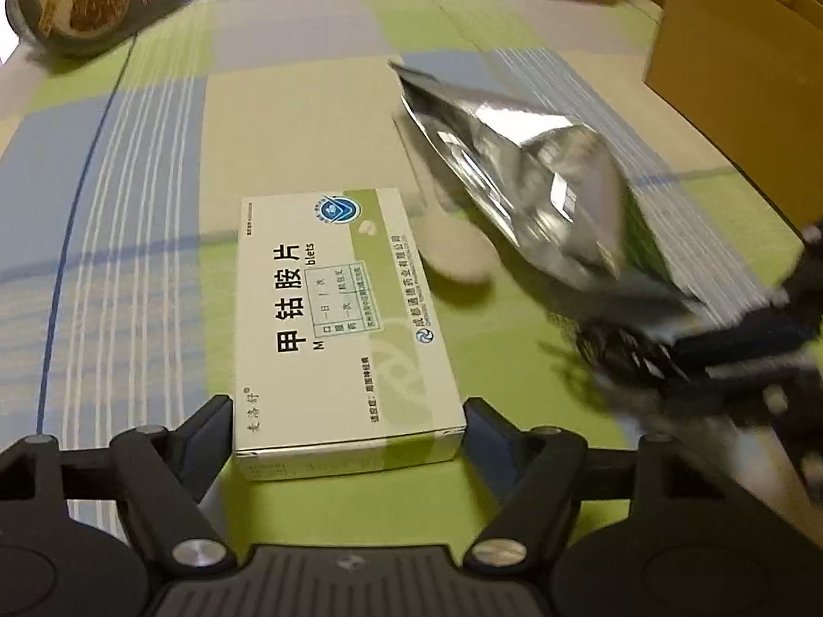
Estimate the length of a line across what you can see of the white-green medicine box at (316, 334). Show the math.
Actual span ≈ 6.6 cm
Opposite edges: (235, 341), (438, 324)
Span in the image = √((438 - 235)² + (341 - 324)²) = 204 px
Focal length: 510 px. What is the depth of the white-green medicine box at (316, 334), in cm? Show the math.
Distance = focal length × actual span / span in the image = 510 × 6.6 / 204 = 16.5 cm
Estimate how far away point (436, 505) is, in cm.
15.6
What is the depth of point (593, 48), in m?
0.40
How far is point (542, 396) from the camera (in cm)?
18.2
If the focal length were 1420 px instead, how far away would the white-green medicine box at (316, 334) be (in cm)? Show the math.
Distance = focal length × actual span / span in the image = 1420 × 6.6 / 204 = 45.9 cm
